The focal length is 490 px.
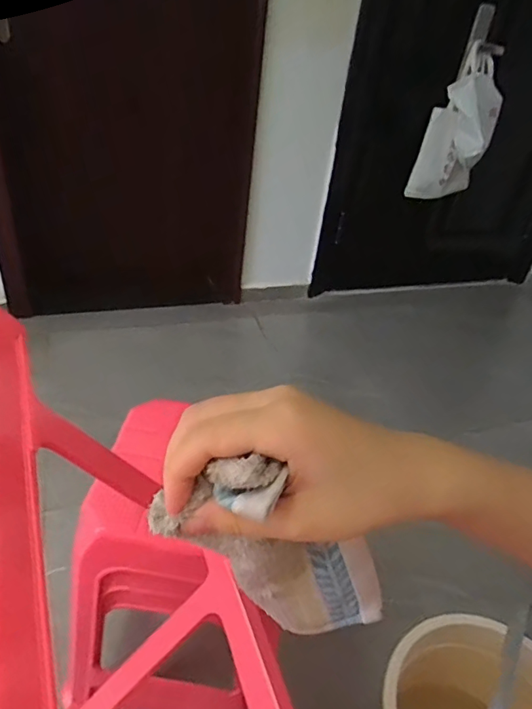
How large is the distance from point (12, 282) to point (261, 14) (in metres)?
1.157

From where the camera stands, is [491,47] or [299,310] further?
[299,310]

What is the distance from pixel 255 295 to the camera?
2101 millimetres

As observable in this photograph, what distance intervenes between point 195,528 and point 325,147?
5.558 ft

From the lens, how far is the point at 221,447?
0.681 feet

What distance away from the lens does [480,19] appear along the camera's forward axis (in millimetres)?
1449

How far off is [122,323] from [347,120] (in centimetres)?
111.5

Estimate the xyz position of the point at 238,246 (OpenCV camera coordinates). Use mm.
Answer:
(-108, -421, 1896)

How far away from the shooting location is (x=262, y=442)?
0.675ft

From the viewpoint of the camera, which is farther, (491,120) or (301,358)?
(301,358)

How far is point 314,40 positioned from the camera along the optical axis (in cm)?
153.6

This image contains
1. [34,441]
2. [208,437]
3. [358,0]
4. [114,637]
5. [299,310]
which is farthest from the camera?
[299,310]

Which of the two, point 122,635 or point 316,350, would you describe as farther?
point 316,350

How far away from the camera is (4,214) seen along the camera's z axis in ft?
5.063

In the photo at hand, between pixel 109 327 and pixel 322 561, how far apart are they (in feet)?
5.346

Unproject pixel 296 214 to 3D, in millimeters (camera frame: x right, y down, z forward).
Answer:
(120, -549, 1915)

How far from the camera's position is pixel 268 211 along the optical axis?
1.983m

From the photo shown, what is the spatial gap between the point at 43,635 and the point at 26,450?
0.416 ft

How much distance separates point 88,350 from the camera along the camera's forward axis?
69.80 inches

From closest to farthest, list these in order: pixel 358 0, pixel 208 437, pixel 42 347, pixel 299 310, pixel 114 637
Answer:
1. pixel 208 437
2. pixel 114 637
3. pixel 358 0
4. pixel 42 347
5. pixel 299 310

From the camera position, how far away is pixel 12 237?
1.608 meters

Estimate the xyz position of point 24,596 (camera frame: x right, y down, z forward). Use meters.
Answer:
(-0.115, 0.115, 0.232)

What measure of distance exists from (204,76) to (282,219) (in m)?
0.577
